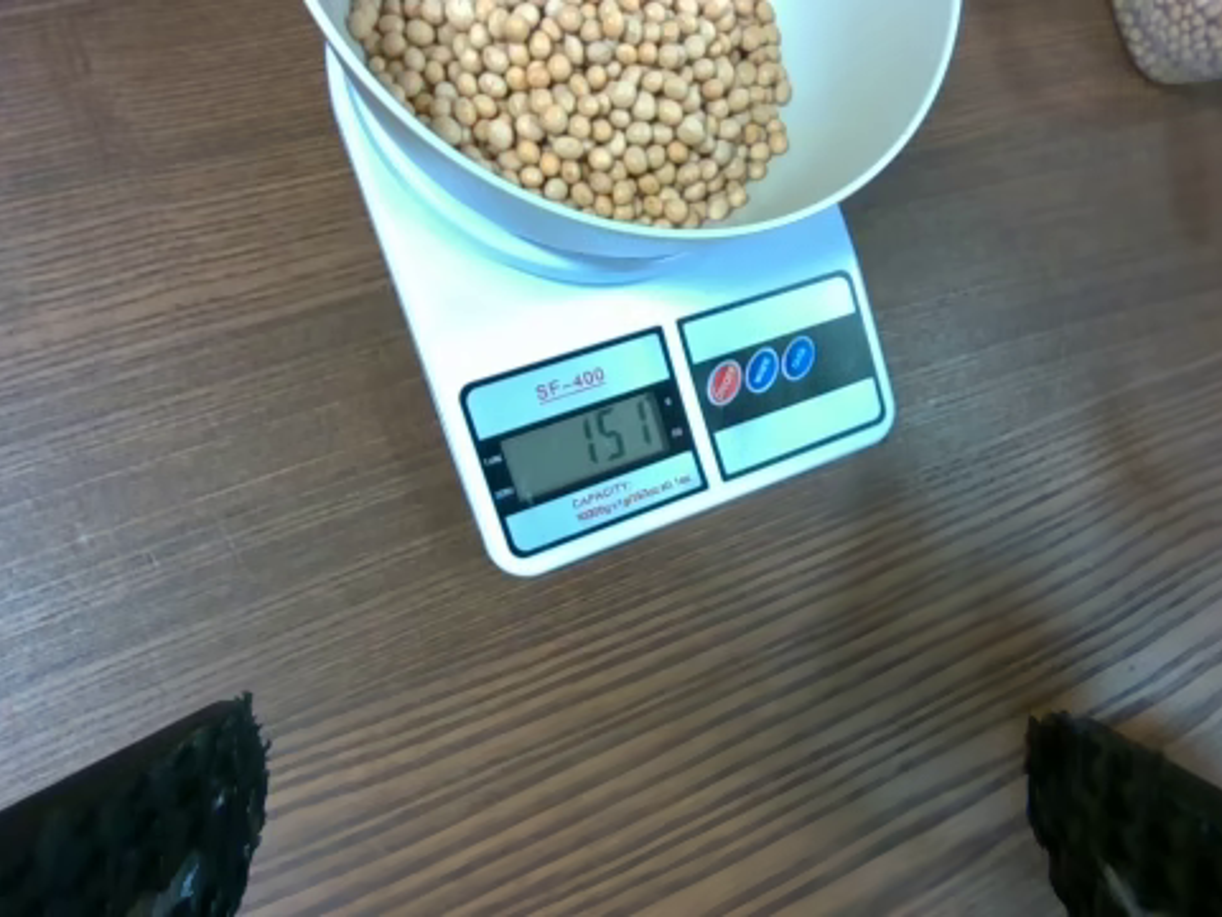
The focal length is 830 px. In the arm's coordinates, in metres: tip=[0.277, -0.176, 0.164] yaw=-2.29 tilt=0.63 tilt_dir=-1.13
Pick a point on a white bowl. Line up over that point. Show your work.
White bowl: at (864, 47)
Spot straight below the gripper: (510, 624)
Gap right in the image ~ 0.086 m
Gap up in the image ~ 0.166 m
Image right, in the arm's axes = (cos(yaw), sin(yaw)) = (cos(-2.29), sin(-2.29)) = (-0.659, -0.752)
Image up, in the arm's axes = (-sin(yaw), cos(yaw)) = (0.752, -0.659)
Move = gap right * image right + gap up * image up = 0.086 * (-0.659, -0.752) + 0.166 * (0.752, -0.659) = (0.068, -0.174) m
New position = tip + move = (0.277, -0.176) + (0.068, -0.174) = (0.345, -0.350) m
Length of the move = sqrt(0.068**2 + (-0.174)**2) = 0.187 m
Lined up before moving (within 0.02 m)? 0.187 >= 0.02, so no
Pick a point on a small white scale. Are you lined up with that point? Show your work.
Small white scale: at (650, 390)
Spot straight below the gripper: (510, 624)
Gap right in the image ~ 0.040 m
Gap up in the image ~ 0.074 m
Image right, in the arm's axes = (cos(yaw), sin(yaw)) = (cos(-2.29), sin(-2.29)) = (-0.659, -0.752)
Image up, in the arm's axes = (-sin(yaw), cos(yaw)) = (0.752, -0.659)
Move = gap right * image right + gap up * image up = 0.040 * (-0.659, -0.752) + 0.074 * (0.752, -0.659) = (0.029, -0.079) m
New position = tip + move = (0.277, -0.176) + (0.029, -0.079) = (0.306, -0.255) m
Length of the move = sqrt(0.029**2 + (-0.079)**2) = 0.084 m
Lined up (within 0.02 m)? 0.084 >= 0.02, so no
